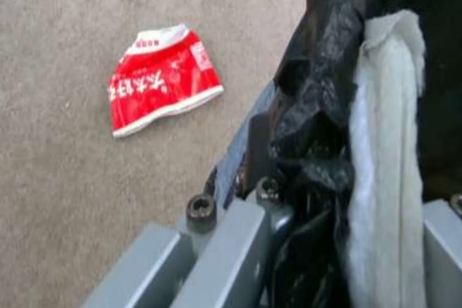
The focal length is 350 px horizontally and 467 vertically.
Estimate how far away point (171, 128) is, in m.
0.491
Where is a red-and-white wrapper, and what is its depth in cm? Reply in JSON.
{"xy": [164, 76], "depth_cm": 50.0}
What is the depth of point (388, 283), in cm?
8.1
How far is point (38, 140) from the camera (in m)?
0.438
